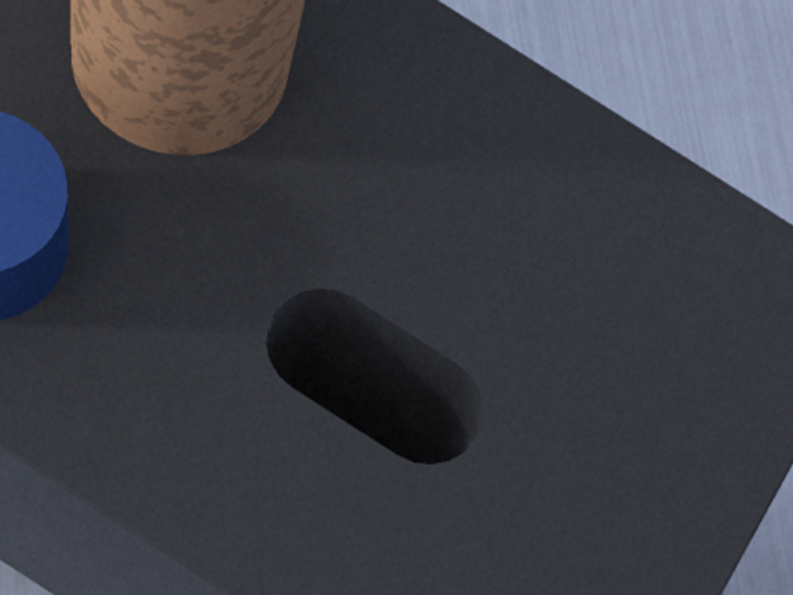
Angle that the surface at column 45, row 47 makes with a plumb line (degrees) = 90 degrees
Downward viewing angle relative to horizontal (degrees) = 67 degrees
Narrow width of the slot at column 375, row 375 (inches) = 0.7 inches
